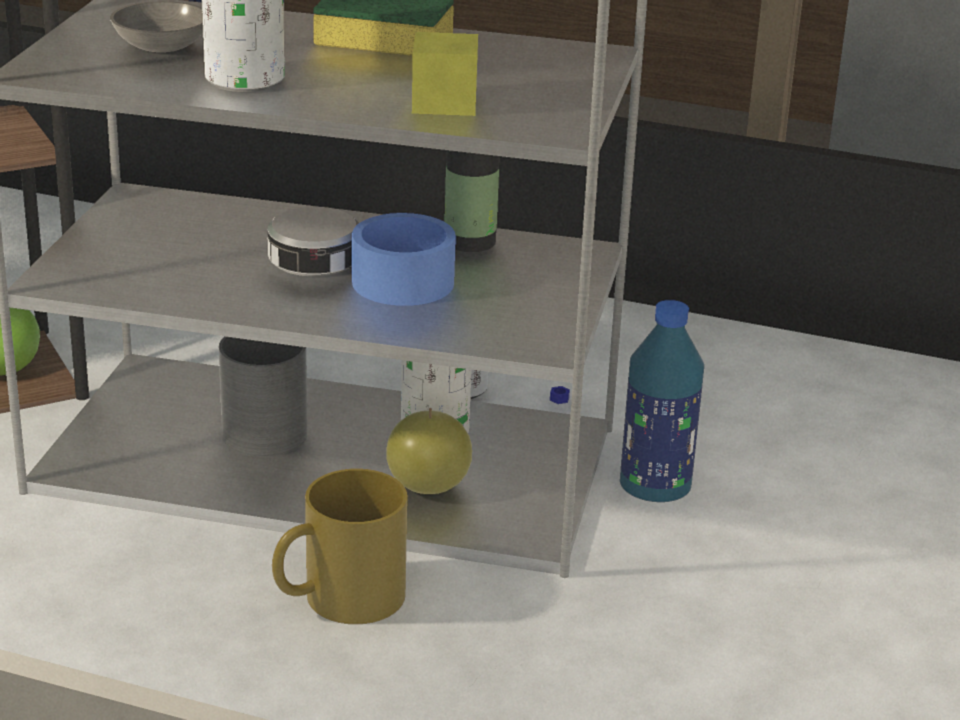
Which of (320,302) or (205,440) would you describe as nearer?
(320,302)

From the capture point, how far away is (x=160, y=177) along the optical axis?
2293 mm

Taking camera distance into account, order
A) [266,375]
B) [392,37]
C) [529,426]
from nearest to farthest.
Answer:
[392,37], [266,375], [529,426]

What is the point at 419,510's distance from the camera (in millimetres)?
1658

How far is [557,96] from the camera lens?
150.9cm

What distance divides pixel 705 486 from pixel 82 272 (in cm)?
61.9

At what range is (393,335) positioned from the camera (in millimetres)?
1541

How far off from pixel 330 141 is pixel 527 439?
583 millimetres

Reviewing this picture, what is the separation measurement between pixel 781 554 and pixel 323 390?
0.503 m

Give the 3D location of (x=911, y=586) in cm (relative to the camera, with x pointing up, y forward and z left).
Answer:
(-20.1, 160.1, -38.3)

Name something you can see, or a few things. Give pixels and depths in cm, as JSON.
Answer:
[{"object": "bowl", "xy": [159, 25], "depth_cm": 160.9}, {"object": "can", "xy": [311, 241], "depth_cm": 161.9}]

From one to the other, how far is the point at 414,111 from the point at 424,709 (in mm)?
480

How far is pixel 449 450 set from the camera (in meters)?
1.643

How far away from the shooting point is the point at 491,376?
6.268ft

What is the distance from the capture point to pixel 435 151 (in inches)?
84.48

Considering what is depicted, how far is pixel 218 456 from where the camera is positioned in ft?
5.669

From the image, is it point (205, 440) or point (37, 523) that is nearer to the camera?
point (37, 523)

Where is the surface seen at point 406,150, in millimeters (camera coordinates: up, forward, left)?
(251, 2158, 88)
